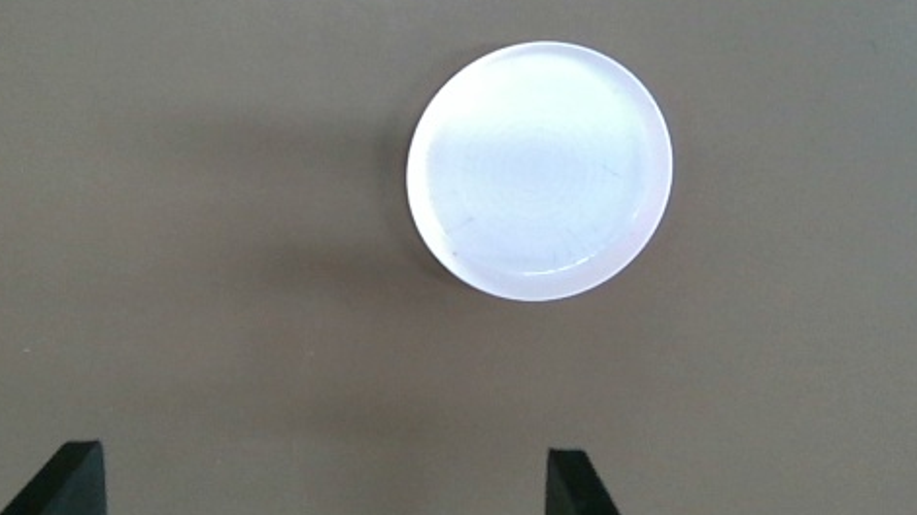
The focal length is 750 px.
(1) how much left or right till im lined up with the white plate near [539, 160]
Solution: Right 12.6 centimeters.
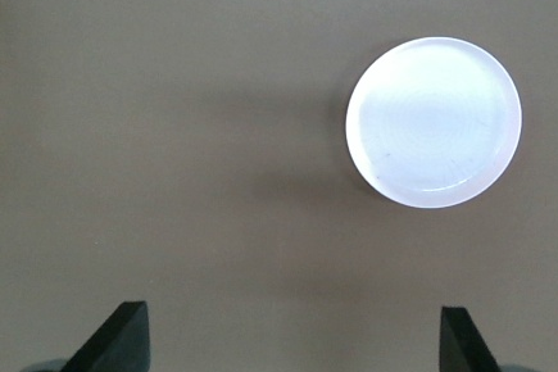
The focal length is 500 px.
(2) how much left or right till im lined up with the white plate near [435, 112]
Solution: Right 12.6 centimeters.
